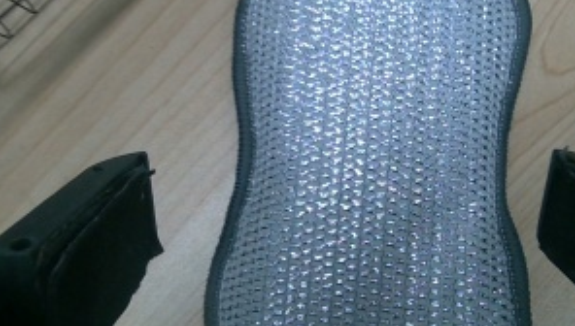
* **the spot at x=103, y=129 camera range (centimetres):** 16.1
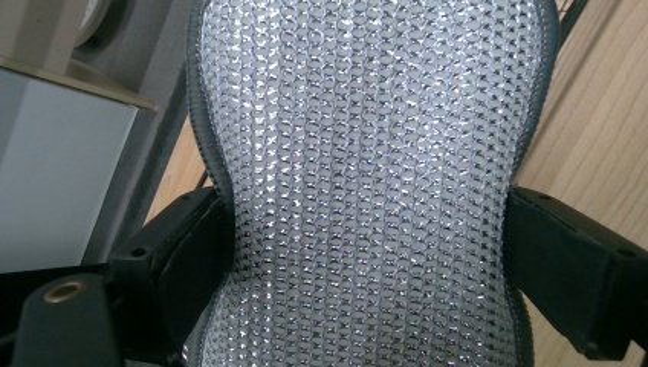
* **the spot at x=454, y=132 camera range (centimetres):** 7.9
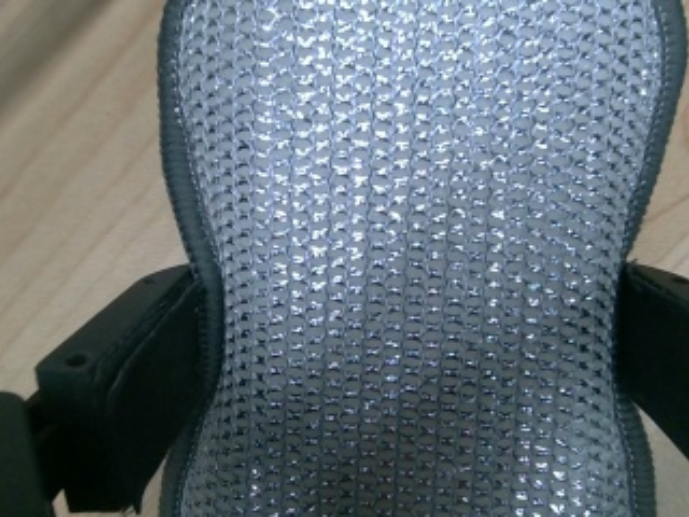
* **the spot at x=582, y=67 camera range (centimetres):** 7.5
